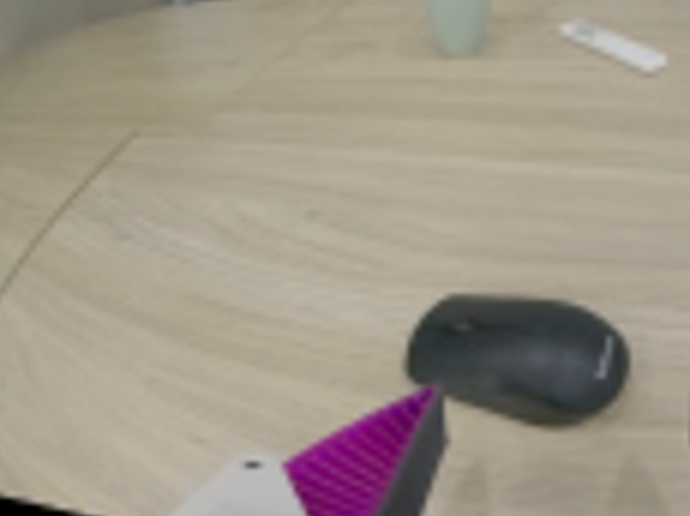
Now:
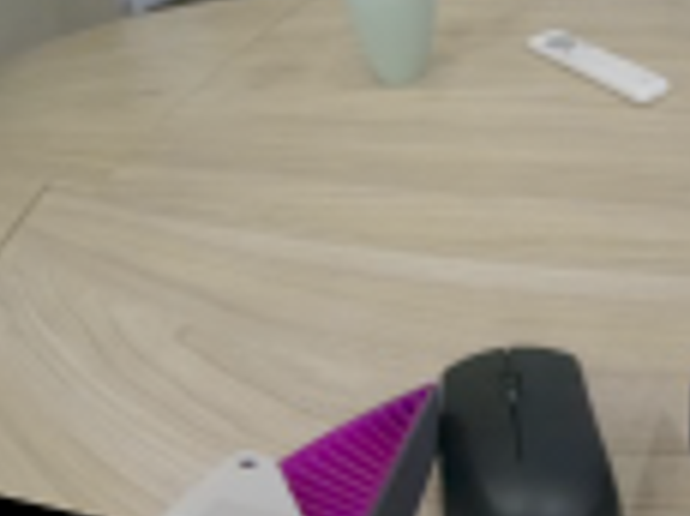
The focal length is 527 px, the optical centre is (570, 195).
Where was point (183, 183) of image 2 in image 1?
[286, 121]
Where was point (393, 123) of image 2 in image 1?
[460, 82]
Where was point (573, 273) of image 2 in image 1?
[604, 170]
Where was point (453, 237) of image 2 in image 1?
[518, 150]
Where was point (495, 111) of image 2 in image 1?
[538, 76]
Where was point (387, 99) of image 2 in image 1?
[452, 66]
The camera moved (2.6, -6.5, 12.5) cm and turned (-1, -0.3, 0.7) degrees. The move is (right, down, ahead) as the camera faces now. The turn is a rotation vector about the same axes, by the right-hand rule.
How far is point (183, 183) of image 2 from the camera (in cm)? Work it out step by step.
Match in image 1: (286, 121)
Lens distortion: too large to triangulate
Depth ≈ 31.5 cm
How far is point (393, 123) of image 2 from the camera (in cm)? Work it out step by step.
Match in image 1: (460, 82)
Lens distortion: too large to triangulate
Depth ≈ 37.4 cm
